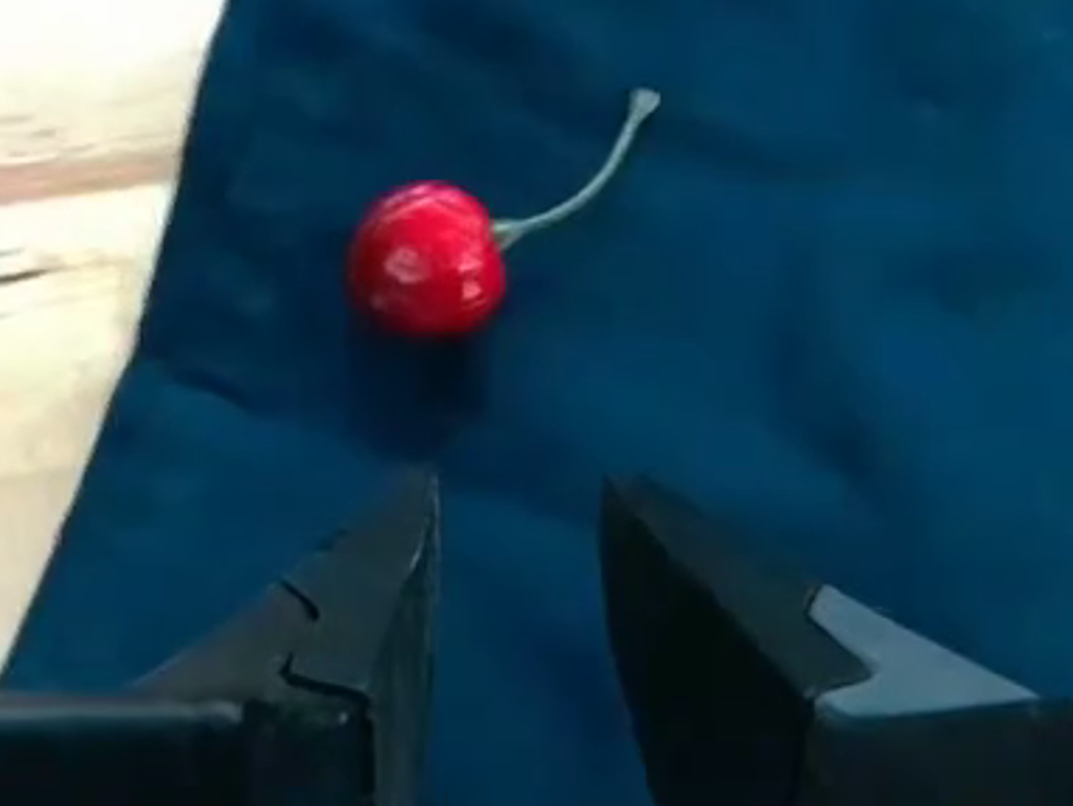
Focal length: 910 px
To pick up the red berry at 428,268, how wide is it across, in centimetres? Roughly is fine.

Somewhere near 2 cm.

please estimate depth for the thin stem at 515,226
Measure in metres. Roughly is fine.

It's roughly 0.13 m from the lens.

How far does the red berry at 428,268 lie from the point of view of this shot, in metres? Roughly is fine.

I'd estimate 0.13 m.

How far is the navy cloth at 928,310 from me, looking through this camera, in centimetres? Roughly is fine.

13 cm.

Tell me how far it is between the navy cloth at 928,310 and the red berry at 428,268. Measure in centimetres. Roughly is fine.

Looks like 7 cm.

